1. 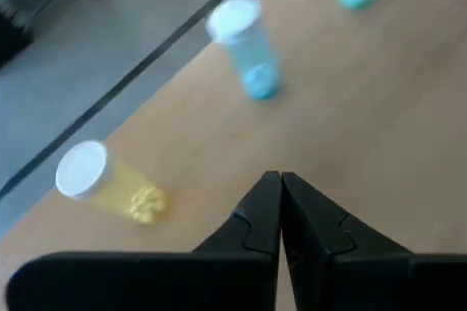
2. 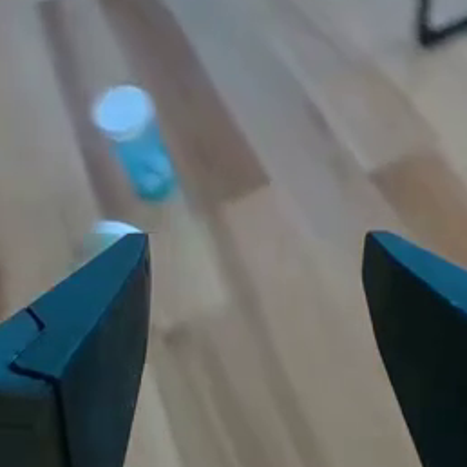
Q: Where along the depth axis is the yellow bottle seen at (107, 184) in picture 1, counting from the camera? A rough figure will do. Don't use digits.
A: One hundred fifty-two millimetres.
